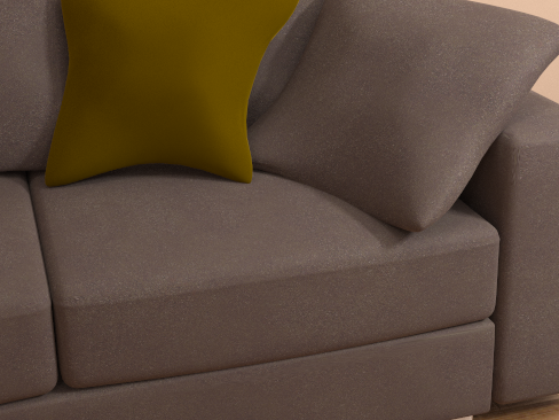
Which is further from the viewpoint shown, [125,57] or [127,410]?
[125,57]

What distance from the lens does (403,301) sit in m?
2.33

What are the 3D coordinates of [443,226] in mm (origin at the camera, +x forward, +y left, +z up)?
(2355, -378, -37)

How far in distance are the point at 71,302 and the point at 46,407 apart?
25cm

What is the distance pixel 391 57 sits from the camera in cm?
244

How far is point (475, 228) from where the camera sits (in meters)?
2.35

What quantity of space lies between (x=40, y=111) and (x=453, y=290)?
1149mm

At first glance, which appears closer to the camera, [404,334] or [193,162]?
[404,334]

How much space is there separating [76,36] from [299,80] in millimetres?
594

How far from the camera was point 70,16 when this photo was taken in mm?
2639

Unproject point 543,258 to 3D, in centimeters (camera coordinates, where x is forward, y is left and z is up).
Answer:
(241, -62, -11)

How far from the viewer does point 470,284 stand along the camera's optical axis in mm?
2370

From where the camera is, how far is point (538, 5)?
12.5ft

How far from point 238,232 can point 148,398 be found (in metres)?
0.41

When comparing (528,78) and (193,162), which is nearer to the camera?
(528,78)

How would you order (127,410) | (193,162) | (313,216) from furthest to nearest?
(193,162), (313,216), (127,410)

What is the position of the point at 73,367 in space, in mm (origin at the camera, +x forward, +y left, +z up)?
(2153, 433, -330)

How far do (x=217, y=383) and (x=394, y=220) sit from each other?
21.1 inches

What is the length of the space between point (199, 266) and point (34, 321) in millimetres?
359

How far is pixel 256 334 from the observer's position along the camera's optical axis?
2.24 meters

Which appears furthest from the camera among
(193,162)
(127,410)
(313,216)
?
(193,162)

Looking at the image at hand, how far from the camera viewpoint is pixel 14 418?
2.15m

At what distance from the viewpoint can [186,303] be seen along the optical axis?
216 cm
